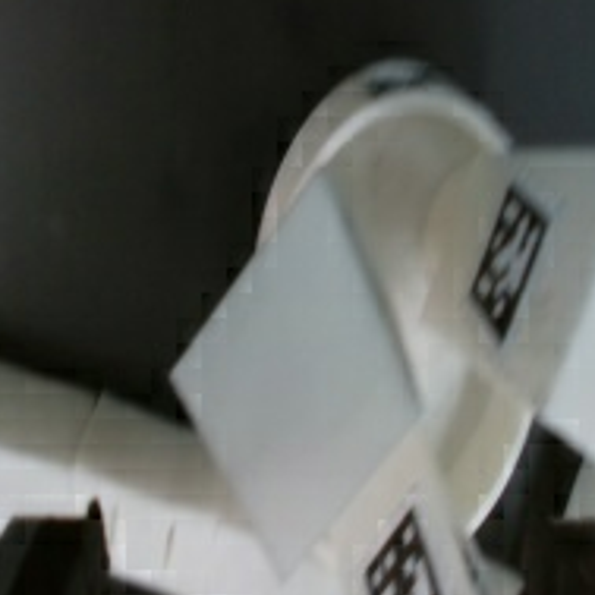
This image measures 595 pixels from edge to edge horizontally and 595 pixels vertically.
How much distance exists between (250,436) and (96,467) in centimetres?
10.0

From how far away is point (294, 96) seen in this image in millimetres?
180

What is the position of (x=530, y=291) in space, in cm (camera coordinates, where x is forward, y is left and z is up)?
(12.0, -5.5, 0.1)

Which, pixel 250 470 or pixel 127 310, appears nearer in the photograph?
pixel 250 470

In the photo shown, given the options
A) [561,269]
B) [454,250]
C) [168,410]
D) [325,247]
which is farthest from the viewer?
[168,410]

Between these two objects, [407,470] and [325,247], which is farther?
[407,470]

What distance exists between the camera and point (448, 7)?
177mm

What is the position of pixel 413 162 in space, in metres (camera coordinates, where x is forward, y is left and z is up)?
(0.177, -0.041, 0.027)

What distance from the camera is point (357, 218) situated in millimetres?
179

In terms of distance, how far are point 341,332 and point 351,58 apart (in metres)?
0.100

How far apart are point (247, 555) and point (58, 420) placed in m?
0.075

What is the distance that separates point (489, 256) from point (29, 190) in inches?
6.17

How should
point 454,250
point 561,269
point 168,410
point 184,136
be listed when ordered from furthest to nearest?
point 168,410, point 184,136, point 454,250, point 561,269

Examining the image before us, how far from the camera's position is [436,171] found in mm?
178

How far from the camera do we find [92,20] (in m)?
0.169

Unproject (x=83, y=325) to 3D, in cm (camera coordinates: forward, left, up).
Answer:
(19.2, 8.4, -0.6)

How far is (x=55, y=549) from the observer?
7.2cm

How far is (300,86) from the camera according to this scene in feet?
0.588

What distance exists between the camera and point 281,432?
0.317 feet

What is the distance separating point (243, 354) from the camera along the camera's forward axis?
0.093 meters

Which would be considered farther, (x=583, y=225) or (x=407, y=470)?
(x=407, y=470)

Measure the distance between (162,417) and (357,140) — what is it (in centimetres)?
10.1

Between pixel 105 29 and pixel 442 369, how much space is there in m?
0.143
